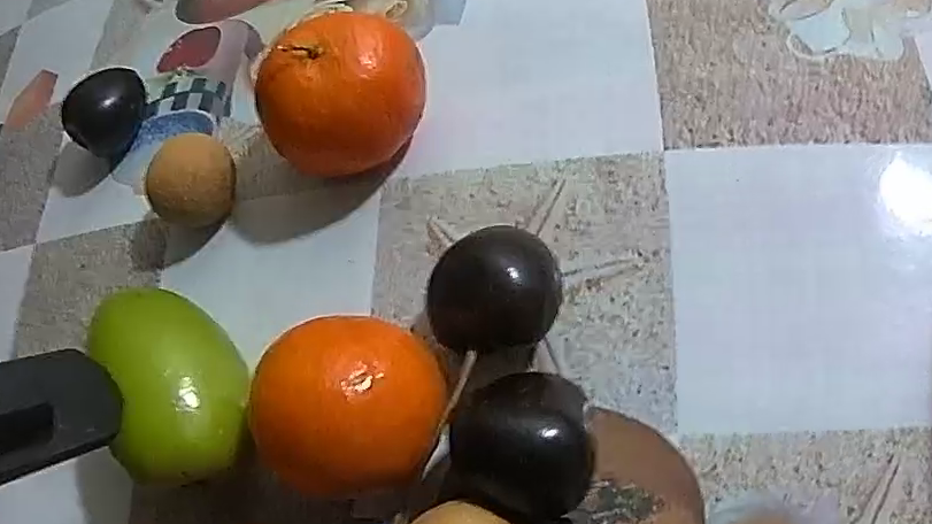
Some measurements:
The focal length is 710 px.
Approaching the dark plum to sweep it over to the green mango: come at it from the right or left, in camera terms? Right
Does nudging the dark plum on its right side, as the camera sees it, move it closer or farther, relative to the green mango? Closer
